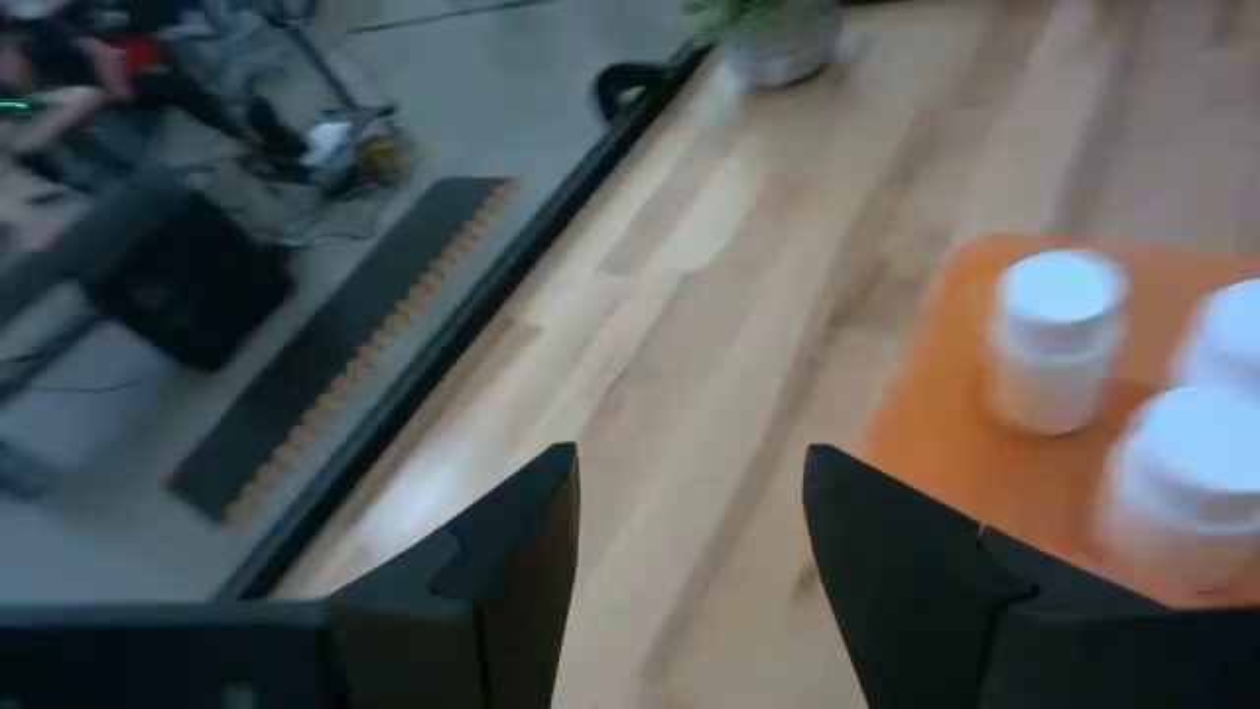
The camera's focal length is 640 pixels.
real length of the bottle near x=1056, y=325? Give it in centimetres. Judging from the image, the bottle near x=1056, y=325 is about 7.9 cm long.
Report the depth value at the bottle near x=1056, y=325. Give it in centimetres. The bottle near x=1056, y=325 lies at roughly 23.9 cm from the camera.
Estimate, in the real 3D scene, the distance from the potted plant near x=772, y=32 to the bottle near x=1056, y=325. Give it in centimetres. A straight line from the potted plant near x=772, y=32 to the bottle near x=1056, y=325 would be 35.6 cm long.
